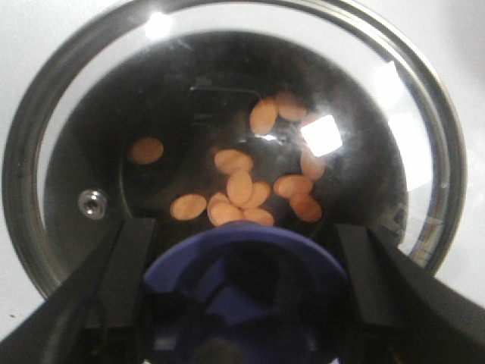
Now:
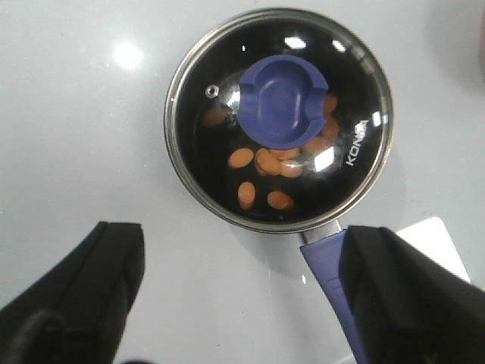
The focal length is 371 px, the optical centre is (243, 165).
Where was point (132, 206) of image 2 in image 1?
hidden
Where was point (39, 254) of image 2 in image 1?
out of view
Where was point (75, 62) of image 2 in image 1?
out of view
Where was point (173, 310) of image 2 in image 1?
out of view
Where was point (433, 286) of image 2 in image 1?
on the gripper
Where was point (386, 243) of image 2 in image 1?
on the gripper
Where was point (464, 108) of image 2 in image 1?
out of view
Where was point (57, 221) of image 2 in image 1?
out of view
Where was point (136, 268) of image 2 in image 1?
on the gripper
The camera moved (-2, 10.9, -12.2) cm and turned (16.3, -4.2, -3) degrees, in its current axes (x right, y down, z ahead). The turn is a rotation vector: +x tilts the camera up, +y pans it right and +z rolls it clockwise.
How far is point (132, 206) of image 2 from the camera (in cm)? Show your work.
Same point in image 1: hidden, so can't triangulate
Estimated depth ≈ 36.6 cm
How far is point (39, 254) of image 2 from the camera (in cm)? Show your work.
Same point in image 1: out of view, so can't triangulate
Estimated depth ≈ 36.3 cm
